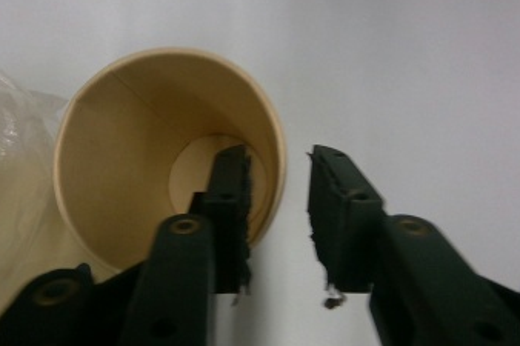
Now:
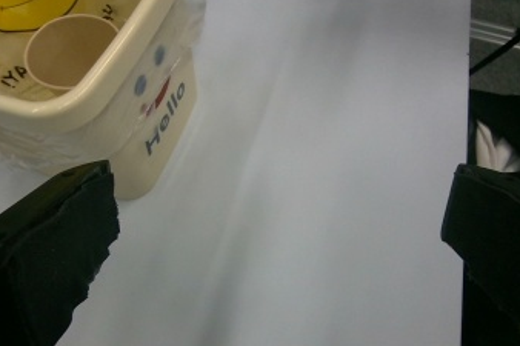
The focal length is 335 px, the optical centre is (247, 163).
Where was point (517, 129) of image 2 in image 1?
out of view
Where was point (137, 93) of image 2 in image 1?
out of view
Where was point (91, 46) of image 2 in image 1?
out of view
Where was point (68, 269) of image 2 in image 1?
on the gripper
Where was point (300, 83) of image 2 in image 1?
[308, 122]
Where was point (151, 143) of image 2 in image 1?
out of view
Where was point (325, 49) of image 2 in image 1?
[334, 30]
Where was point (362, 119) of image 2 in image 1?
[444, 165]
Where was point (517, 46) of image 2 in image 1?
out of view
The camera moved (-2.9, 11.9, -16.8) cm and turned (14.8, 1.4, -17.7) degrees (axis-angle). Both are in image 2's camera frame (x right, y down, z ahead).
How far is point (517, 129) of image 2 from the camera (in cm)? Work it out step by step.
In image 1: out of view, so can't triangulate
Depth ≈ 35.5 cm
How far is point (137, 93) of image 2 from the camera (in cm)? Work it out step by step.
In image 1: out of view, so can't triangulate
Depth ≈ 21.5 cm
